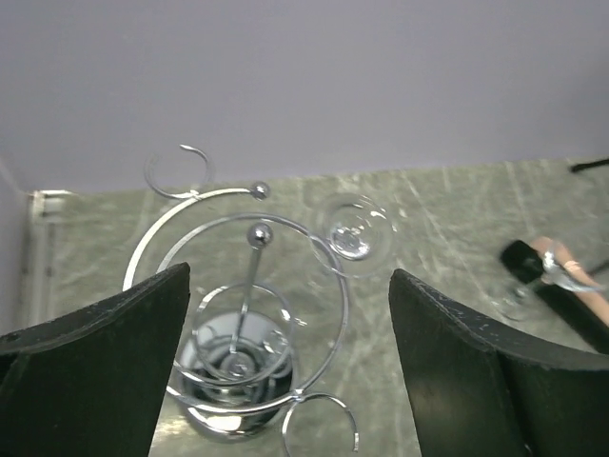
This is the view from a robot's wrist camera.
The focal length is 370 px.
What's the distance to the spot at pixel (206,349) from the camera position? Round it. Answer in a sentence.
The camera's distance to the spot at pixel (206,349) comes out to 18 inches.
I wonder if the spot at pixel (217,49) is further away from the camera than the spot at pixel (584,168). Yes or no?
No.
Tell me how far into the scene the spot at pixel (580,223) sits, measured from the camera. Round it. Answer in a sentence.
The camera's distance to the spot at pixel (580,223) comes out to 27 inches.
Straight-line distance, the spot at pixel (584,168) to the spot at pixel (174,68)? Round it. Answer in a sentence.
The spot at pixel (584,168) and the spot at pixel (174,68) sit about 31 inches from each other.
Where along the depth axis is the spot at pixel (174,68), counting from the camera? Round it. Answer in a sentence.
The estimated depth of the spot at pixel (174,68) from the camera is 16 inches.
Estimate the camera's range to the spot at pixel (503,160). Round it. Answer in a sentence.
The spot at pixel (503,160) lies at roughly 29 inches from the camera.
i need the depth for the spot at pixel (75,421)
Round it. Answer in a sentence.
The range from the camera to the spot at pixel (75,421) is 3 inches.
